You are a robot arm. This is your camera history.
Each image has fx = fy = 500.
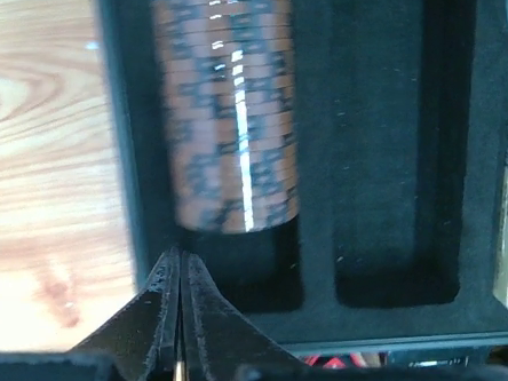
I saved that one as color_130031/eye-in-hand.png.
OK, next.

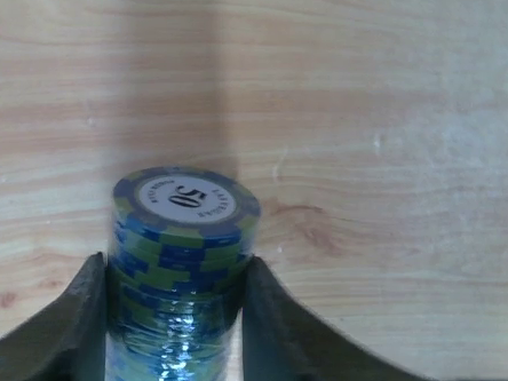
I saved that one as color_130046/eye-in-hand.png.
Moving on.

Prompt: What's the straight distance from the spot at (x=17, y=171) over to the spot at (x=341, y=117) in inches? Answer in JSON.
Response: {"result_in": 4.0}

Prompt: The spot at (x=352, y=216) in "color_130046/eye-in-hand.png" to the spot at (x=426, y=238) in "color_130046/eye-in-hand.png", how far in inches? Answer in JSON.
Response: {"result_in": 0.9}

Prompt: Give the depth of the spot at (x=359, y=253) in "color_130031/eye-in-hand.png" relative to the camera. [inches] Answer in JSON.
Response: {"result_in": 7.6}

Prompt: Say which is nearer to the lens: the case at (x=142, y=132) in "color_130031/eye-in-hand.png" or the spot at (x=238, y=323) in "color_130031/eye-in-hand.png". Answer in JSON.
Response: {"result": "spot at (x=238, y=323) in \"color_130031/eye-in-hand.png\""}

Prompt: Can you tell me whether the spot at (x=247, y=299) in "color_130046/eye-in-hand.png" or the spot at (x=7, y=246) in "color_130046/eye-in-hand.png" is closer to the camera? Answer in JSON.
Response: {"result": "spot at (x=247, y=299) in \"color_130046/eye-in-hand.png\""}

